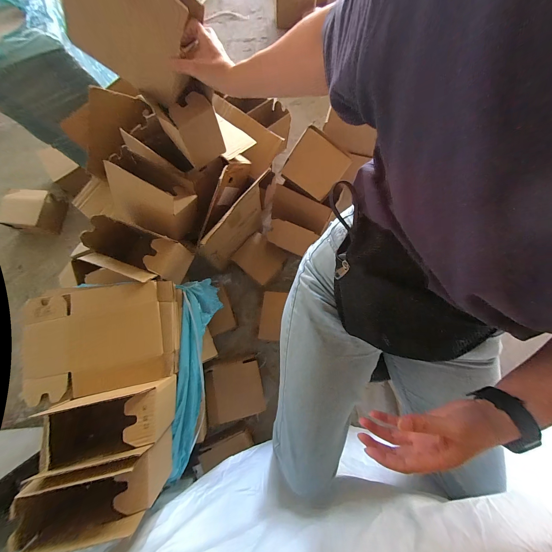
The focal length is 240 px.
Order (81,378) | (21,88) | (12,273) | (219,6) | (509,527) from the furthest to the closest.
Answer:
(219,6) > (12,273) > (21,88) > (81,378) > (509,527)

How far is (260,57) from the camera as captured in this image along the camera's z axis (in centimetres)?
36.1

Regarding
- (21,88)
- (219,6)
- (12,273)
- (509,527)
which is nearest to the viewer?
(509,527)

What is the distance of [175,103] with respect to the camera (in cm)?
47.8

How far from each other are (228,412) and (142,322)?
483mm

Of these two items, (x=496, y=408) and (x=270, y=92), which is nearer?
(x=496, y=408)

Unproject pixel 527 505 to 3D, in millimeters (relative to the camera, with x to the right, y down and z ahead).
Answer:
(374, 343, 360)

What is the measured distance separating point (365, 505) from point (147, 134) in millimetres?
976

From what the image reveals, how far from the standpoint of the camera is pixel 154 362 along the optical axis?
1.628 feet

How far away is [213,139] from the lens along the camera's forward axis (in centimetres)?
53.8

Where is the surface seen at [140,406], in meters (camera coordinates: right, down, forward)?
(-0.239, 0.231, 0.428)

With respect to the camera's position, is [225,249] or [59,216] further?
[59,216]

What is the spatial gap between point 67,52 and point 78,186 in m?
0.651

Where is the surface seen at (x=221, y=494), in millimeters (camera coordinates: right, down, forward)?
(-116, 462, 510)

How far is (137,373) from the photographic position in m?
0.481

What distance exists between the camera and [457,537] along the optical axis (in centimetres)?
32.0

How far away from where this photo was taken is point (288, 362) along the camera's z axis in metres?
0.448

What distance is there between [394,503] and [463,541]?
0.380 ft

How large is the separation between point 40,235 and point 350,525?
145.3 centimetres

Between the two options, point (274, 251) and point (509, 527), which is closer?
point (509, 527)

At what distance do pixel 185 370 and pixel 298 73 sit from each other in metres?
0.611

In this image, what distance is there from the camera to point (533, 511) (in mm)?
351

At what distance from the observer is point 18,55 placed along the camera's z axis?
56.2cm
